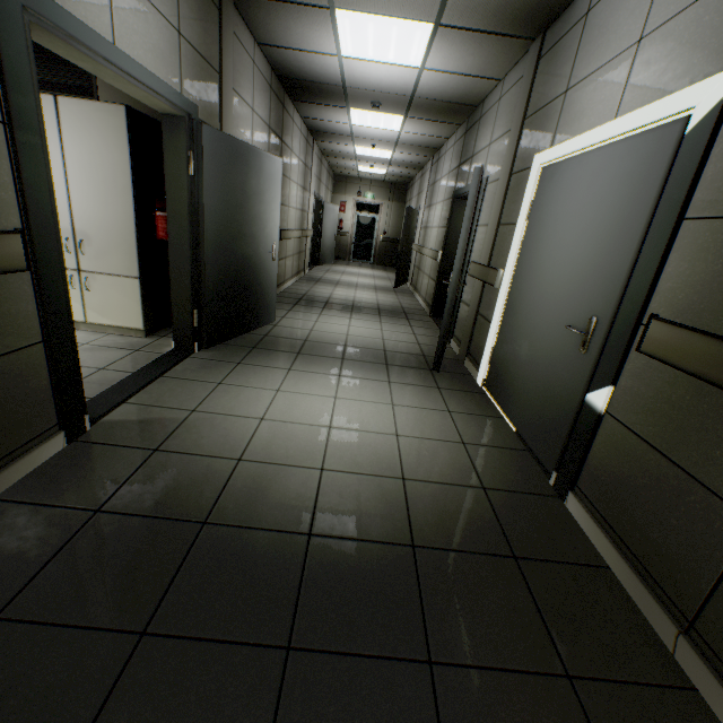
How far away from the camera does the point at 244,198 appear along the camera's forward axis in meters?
3.80

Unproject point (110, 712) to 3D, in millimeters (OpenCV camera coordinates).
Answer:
(-726, 1013, 1044)

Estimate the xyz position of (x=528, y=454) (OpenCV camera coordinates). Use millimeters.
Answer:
(1227, 686, 2662)

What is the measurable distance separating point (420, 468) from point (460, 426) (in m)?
0.75

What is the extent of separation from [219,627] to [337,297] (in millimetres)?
6599

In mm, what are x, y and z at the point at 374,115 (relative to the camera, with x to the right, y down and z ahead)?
(231, -4365, 6422)

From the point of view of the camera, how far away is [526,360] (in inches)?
114

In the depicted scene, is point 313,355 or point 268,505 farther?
point 313,355

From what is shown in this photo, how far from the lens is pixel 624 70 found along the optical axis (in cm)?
217

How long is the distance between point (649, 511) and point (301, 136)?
830 cm

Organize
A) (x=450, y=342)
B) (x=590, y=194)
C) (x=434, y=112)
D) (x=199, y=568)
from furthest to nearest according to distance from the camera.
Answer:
(x=434, y=112) → (x=450, y=342) → (x=590, y=194) → (x=199, y=568)

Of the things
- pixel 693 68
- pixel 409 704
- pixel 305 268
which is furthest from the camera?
pixel 305 268

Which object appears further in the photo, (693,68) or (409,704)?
(693,68)

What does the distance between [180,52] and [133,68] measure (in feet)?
2.49

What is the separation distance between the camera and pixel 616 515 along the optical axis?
1801 millimetres

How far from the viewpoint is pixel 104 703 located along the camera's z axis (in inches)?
41.8

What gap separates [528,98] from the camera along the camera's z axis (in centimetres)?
351

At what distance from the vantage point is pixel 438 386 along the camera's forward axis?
3.66 metres

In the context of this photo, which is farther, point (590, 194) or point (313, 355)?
point (313, 355)

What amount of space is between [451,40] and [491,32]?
411 millimetres

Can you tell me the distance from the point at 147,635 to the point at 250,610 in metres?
0.34

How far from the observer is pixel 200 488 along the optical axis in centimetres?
192

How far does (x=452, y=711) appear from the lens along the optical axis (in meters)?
1.15
